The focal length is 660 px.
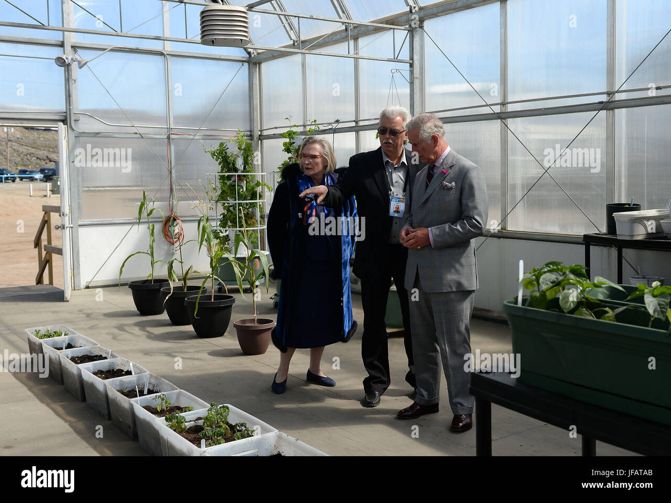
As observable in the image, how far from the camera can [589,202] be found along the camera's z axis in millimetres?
5180

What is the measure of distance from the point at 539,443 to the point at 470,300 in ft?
2.38

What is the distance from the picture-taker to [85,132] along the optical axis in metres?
7.96

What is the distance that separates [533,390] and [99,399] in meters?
2.54

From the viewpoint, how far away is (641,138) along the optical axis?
15.8ft

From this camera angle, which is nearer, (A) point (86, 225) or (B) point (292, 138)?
(B) point (292, 138)

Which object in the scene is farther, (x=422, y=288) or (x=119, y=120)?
(x=119, y=120)

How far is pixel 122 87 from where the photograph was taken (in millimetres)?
8248

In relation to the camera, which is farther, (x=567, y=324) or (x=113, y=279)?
(x=113, y=279)

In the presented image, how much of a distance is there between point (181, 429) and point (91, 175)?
238 inches

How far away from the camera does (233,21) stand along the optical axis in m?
5.13

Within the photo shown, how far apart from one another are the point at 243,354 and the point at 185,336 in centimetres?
80

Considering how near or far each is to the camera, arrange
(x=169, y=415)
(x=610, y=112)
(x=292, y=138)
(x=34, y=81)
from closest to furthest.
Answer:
(x=169, y=415) < (x=610, y=112) < (x=292, y=138) < (x=34, y=81)

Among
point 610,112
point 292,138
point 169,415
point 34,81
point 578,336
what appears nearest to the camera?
point 578,336

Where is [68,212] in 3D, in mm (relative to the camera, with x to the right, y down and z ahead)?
(-2944, -432, 7229)

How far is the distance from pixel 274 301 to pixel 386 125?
3387 mm

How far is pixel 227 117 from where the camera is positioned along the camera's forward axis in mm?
9198

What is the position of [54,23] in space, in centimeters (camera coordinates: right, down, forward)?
(-326, -264, 762)

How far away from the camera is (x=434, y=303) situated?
2.99 metres

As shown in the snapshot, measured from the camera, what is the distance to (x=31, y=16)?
24.4ft

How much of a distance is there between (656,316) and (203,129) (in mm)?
8088

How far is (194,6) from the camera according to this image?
8371 mm

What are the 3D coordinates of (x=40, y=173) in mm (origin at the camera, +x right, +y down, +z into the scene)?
(-16710, -4431, 37221)
